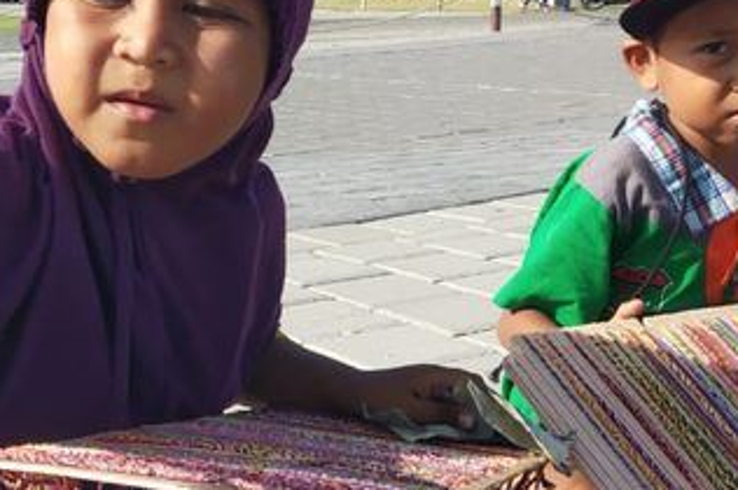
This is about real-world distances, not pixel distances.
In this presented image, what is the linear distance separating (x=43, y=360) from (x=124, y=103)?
0.29 metres

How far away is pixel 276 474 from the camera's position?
4.55 ft

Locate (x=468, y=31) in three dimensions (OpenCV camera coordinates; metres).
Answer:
(1.26, -2.73, 18.54)

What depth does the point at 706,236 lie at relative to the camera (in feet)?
8.46

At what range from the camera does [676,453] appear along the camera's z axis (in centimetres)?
208

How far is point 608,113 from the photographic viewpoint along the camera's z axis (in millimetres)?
9043

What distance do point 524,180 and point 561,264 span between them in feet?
12.8

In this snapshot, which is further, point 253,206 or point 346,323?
point 346,323

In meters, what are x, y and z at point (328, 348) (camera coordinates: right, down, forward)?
(-0.11, 0.28, 3.76)

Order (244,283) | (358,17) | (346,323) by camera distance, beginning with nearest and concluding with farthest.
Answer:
(244,283) < (346,323) < (358,17)

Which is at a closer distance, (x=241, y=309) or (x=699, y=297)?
(x=241, y=309)

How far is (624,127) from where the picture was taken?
2599mm

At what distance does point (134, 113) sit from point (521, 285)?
1137 millimetres

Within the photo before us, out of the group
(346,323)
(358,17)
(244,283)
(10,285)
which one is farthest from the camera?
(358,17)

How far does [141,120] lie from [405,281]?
3.01 metres

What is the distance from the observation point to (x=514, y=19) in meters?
21.2

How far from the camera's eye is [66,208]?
154cm

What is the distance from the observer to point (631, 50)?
2642mm

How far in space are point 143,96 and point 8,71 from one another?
11.3 meters

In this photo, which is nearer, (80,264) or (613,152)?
(80,264)

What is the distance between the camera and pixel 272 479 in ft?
4.48

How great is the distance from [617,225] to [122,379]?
1142 mm

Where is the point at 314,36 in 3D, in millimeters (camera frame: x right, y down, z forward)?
(-707, -2643, 18222)
